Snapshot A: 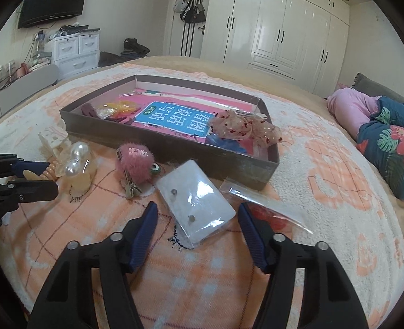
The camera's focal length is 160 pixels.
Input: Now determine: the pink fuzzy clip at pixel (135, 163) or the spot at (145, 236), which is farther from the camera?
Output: The pink fuzzy clip at pixel (135, 163).
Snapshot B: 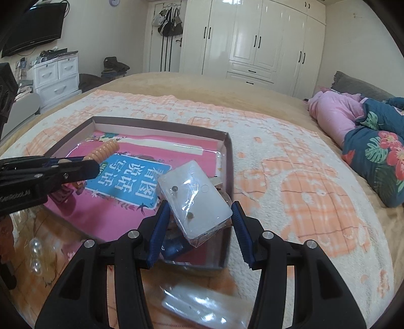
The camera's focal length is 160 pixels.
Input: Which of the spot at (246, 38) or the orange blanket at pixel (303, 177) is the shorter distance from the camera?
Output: The orange blanket at pixel (303, 177).
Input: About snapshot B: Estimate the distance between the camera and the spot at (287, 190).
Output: 21.9 centimeters.
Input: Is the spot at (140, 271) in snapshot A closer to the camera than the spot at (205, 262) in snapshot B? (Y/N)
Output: Y.
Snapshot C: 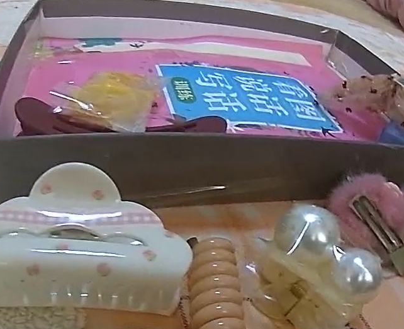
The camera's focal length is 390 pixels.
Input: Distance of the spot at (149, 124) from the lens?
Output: 22.3 centimeters.
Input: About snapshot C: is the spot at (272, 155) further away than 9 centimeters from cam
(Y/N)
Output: Y.
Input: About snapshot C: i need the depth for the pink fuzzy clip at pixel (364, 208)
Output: 15.8 centimeters.
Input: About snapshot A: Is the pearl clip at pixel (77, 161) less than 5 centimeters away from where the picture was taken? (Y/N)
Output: N.
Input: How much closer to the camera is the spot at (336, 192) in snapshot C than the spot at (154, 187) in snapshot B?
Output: 2.6 centimeters.
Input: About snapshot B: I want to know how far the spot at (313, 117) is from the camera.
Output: 74.2 centimeters.
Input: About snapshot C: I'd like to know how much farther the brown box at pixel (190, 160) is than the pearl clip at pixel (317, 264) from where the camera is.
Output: 4.0 centimeters.
